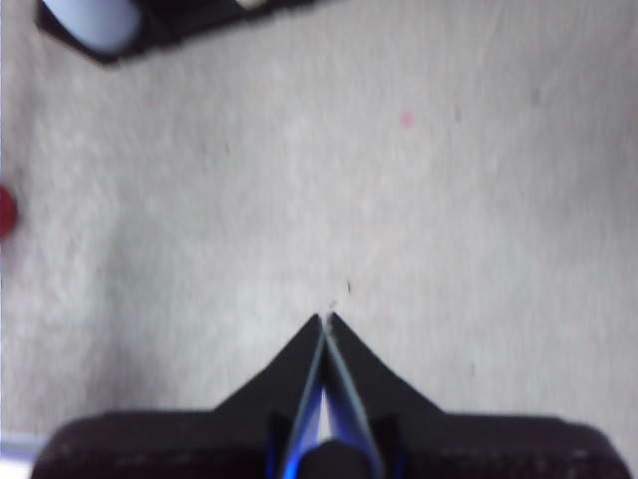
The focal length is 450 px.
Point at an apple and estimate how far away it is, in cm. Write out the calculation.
Pixel: (5, 212)
Endpoints: (9, 191), (9, 236)
Span in pixels = 236 − 191 = 45 px
Physical span ≈ 5.0 cm
Depth = focal length × physical span ÷ span in pixels = 450 × 5.0 ÷ 45 = 50.0 cm
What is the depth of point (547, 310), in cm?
29.9
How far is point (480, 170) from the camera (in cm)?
32.5
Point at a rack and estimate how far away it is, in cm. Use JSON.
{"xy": [190, 24], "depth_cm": 41.1}
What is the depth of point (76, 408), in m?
0.42
